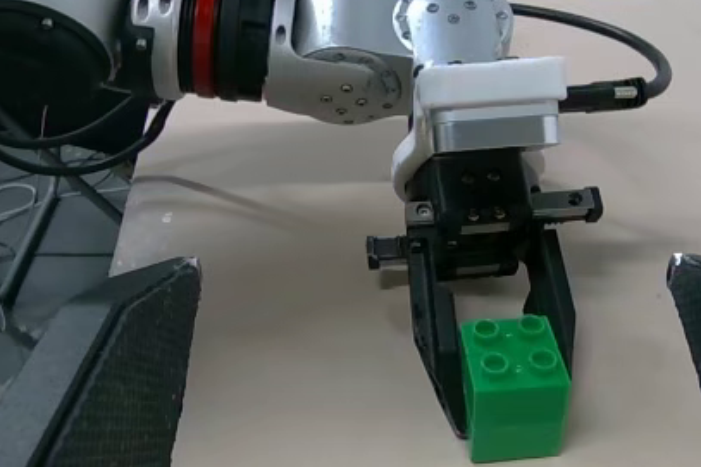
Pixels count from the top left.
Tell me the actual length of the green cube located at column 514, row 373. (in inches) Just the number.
2
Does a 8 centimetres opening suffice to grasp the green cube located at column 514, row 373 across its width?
yes
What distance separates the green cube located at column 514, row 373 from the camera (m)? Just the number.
0.21
